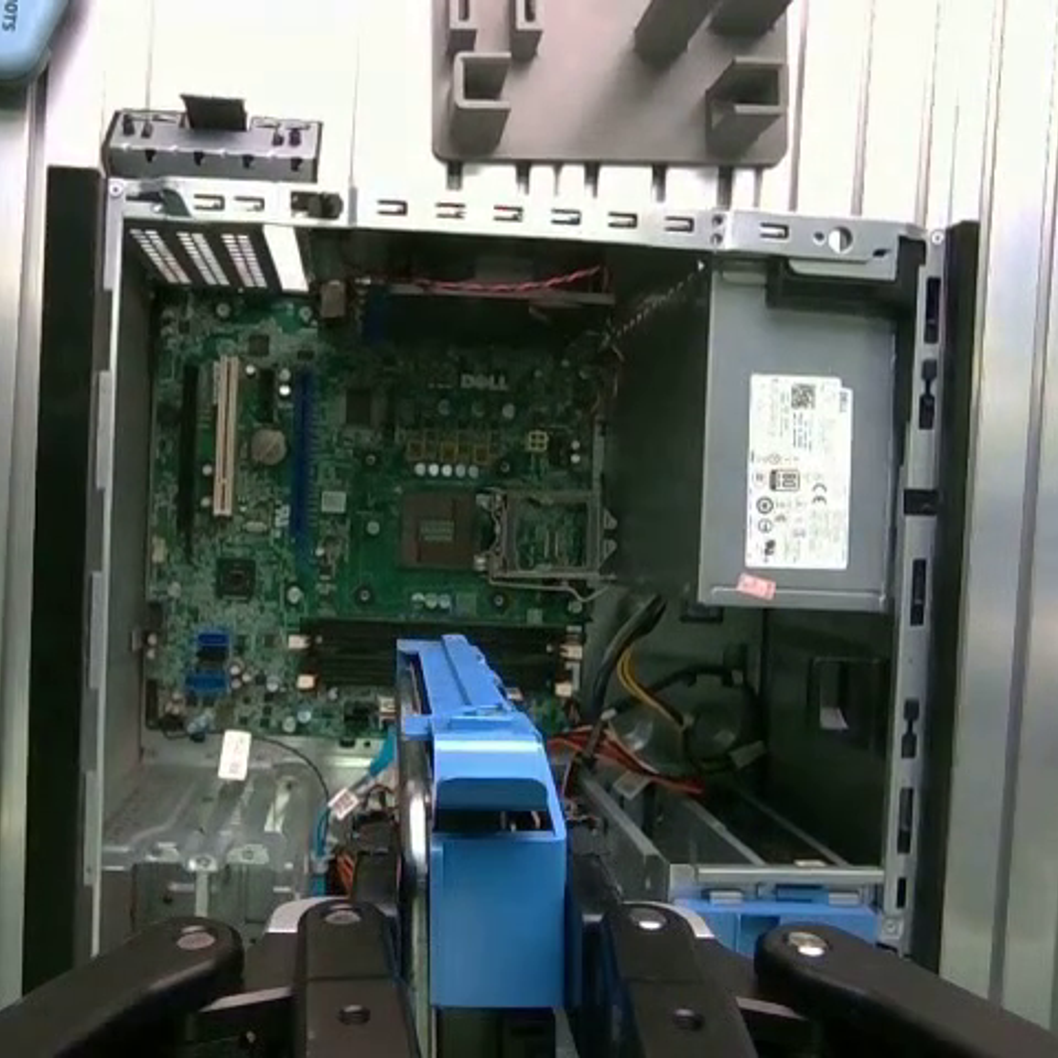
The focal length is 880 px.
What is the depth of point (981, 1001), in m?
0.093
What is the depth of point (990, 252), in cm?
51.5
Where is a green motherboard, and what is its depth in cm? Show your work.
Pixel: (369, 486)
Edges: (150, 511), (606, 527)
Apparent span = √((606 - 150)² + (527 - 511)²) = 456 px
True span ≈ 24.9 cm
Distance = focal length · true span / apparent span = 880 · 24.9 / 456 = 48.1 cm
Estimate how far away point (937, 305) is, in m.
0.343
